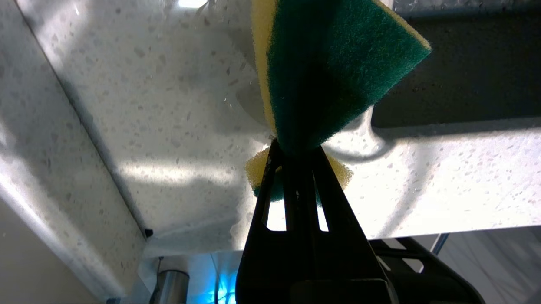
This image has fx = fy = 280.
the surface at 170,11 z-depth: 120mm
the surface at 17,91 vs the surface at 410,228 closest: the surface at 17,91
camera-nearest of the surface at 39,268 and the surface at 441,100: the surface at 39,268
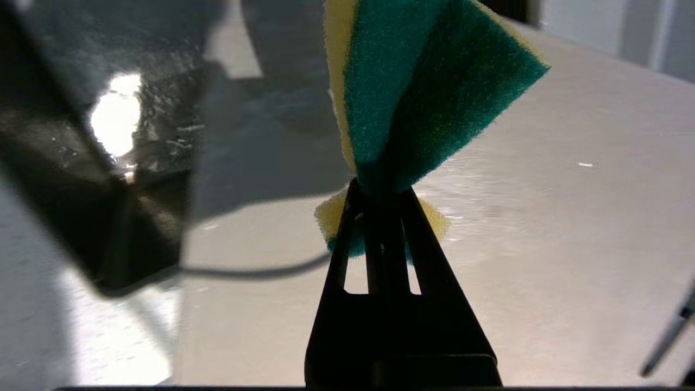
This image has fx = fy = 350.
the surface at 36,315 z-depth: 258mm
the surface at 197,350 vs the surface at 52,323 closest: the surface at 52,323
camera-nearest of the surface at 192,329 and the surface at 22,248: the surface at 22,248
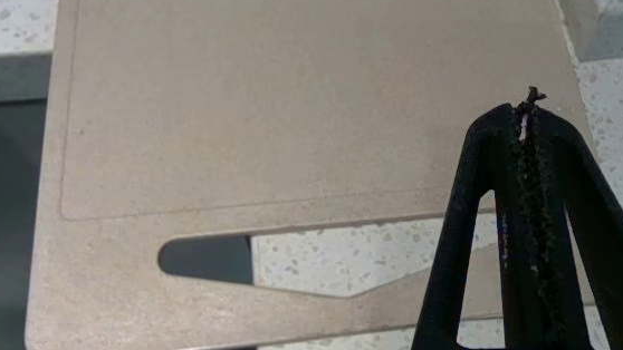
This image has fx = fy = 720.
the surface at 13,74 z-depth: 370mm
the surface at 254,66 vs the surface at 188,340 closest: the surface at 188,340
